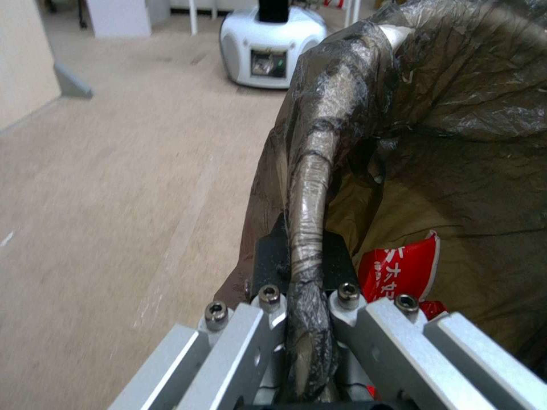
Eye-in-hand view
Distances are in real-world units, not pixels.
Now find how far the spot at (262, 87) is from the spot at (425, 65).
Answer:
118.0 centimeters or so.
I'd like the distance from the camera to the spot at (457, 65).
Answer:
Roughly 12.2 centimeters.
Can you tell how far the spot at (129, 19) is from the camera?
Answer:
169.3 centimeters.
